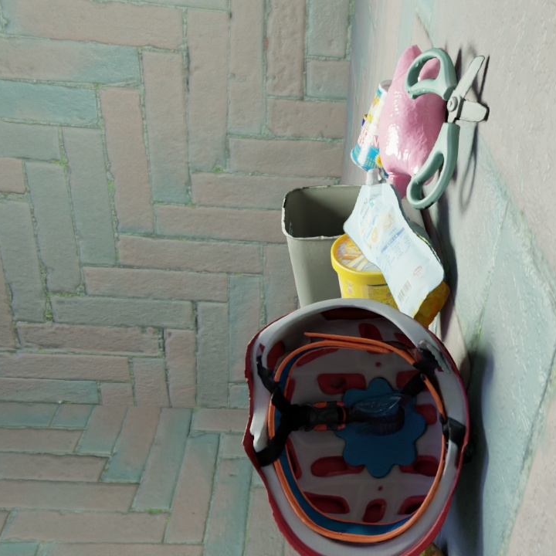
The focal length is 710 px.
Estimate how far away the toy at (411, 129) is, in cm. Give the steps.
Endpoints: (433, 58), (389, 182)
Physical size: about 15.7 cm
Apparent size = sqrt((433 - 389)^2 + (182 - 58)^2) = 132 px
Distance = focal length * physical size / apparent size = 710 * 15.7 / 132 = 84.4 cm
